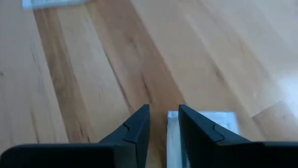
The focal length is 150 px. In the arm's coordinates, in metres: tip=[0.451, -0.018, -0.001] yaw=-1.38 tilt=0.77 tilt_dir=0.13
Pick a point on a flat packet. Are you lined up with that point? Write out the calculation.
Flat packet: at (173, 126)
Going straight down, the gripper lands at: (165, 112)
Gap right in the picture ≈ 0.005 m
Gap up in the picture ≈ -0.010 m
Picture right, in the arm's axes = (cos(yaw), sin(yaw)) = (cos(-1.38), sin(-1.38)) = (0.190, -0.982)
Picture up, in the arm's axes = (-sin(yaw), cos(yaw)) = (0.982, 0.190)
Move = gap right × picture right + gap up × picture up = 0.005 × (0.190, -0.982) + (-0.010) × (0.982, 0.190) = (-0.009, -0.007) m
Target = tip + move = (0.451, -0.018) + (-0.009, -0.007) = (0.442, -0.025) m
Distance to move = √((-0.009)² + (-0.007)²) = 0.011 m
Lined up (within 0.02 m)? 0.011 < 0.02, so yes
